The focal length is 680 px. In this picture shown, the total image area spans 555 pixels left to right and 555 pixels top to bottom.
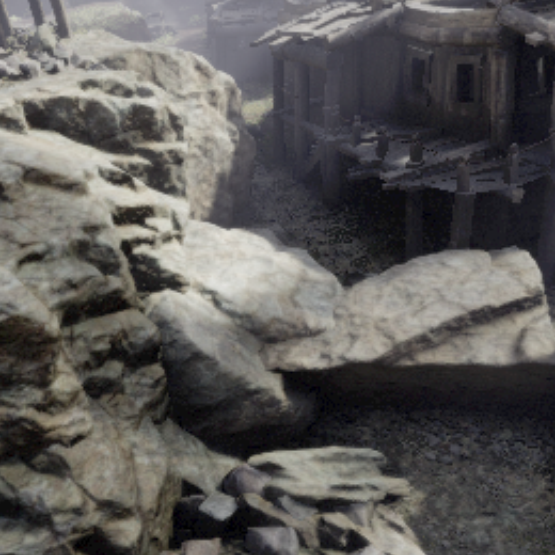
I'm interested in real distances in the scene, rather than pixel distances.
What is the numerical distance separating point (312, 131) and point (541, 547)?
15.5 meters

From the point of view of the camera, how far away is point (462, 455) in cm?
1258

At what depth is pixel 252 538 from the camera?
9785 mm

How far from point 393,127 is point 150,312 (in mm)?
12108

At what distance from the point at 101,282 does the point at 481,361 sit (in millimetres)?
6720

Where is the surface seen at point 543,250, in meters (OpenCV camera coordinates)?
(6.10, -0.50, 17.52)

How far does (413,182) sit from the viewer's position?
1763cm

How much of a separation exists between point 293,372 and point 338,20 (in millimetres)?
14157

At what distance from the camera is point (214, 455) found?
465 inches

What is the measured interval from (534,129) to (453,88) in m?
2.36

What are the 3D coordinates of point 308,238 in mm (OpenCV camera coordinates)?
(779, -1070, 20955)

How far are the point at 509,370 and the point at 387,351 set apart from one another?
204 cm

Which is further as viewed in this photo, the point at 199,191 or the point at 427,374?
the point at 199,191

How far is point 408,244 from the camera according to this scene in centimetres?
1880

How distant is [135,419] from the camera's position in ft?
34.6

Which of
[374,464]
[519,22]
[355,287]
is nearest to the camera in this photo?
[374,464]

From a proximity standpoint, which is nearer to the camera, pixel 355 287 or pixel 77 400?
pixel 77 400

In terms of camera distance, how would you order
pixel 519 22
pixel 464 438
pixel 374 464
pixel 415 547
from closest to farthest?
pixel 415 547
pixel 374 464
pixel 464 438
pixel 519 22

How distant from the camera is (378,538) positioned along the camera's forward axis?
34.0ft

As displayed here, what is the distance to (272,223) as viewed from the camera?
2227 cm

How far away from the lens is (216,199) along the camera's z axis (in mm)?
20341

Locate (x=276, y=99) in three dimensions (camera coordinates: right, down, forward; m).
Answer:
(-0.24, -6.31, 25.99)

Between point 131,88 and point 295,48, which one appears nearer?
point 131,88
